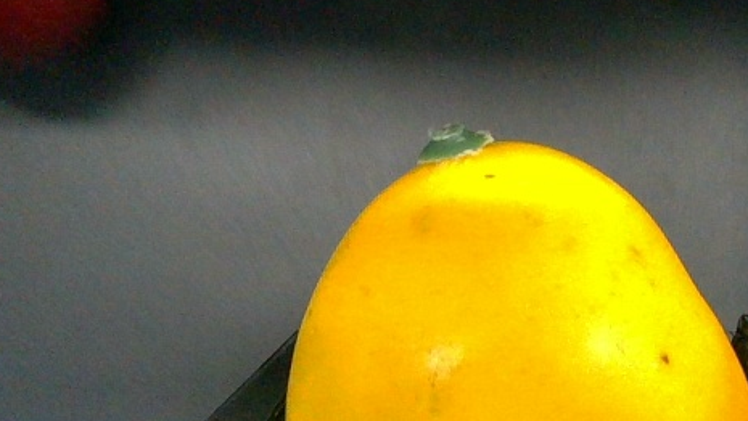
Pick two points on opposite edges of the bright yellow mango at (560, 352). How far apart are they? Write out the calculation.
Real size: about 5.4 cm
Opposite edges: (295, 352), (734, 352)
Size in pixels = 734 - 295 = 439 px
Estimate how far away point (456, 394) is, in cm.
6.6
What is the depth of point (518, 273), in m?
0.07
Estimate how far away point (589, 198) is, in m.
0.08
